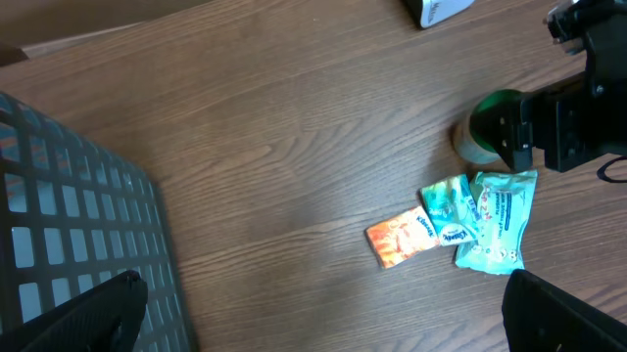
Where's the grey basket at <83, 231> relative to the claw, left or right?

left

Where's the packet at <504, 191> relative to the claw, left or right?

right

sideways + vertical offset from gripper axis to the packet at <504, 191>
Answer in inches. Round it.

9 right; 4 down

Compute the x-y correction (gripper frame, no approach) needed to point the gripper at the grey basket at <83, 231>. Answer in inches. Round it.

7 left; 3 down

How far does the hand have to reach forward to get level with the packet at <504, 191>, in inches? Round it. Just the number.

10

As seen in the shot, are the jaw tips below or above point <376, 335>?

above

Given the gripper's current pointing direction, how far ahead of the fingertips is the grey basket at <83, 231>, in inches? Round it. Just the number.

5

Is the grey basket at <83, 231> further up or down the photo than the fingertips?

up

